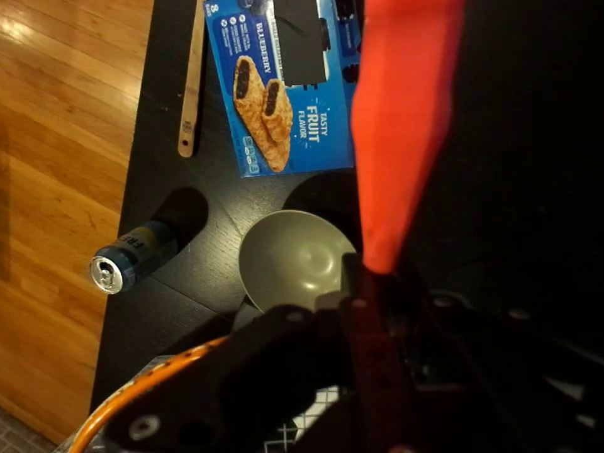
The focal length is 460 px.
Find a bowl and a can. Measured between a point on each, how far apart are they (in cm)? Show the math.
Bowl: pixel (294, 246), depth ~ 59.8 cm
Can: pixel (143, 249), depth ~ 62.5 cm
Difference across the image ~ 20.4 cm
Depth difference = 62.5 - 59.8 = 2.7 cm
Distance = sqrt(difference across the image**2 + depth difference**2) = sqrt(20.4**2 + 2.7**2) = 20.6 cm
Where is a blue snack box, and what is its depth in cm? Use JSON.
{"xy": [286, 41], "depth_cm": 48.2}
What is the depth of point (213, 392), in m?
0.092
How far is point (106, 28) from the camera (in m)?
1.456
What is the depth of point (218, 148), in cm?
61.1
